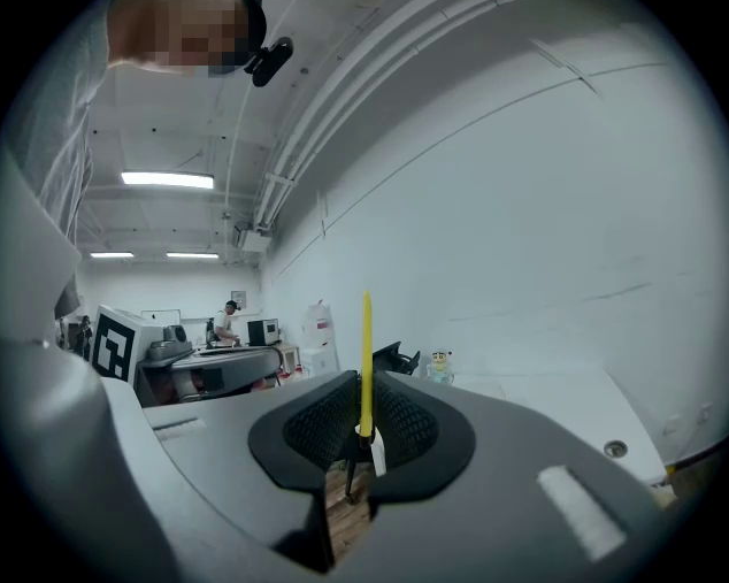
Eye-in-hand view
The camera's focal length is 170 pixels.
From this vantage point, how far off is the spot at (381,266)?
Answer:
4.2 ft
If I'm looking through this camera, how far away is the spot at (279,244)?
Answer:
10.9 ft
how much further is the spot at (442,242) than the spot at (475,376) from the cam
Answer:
0.5 ft
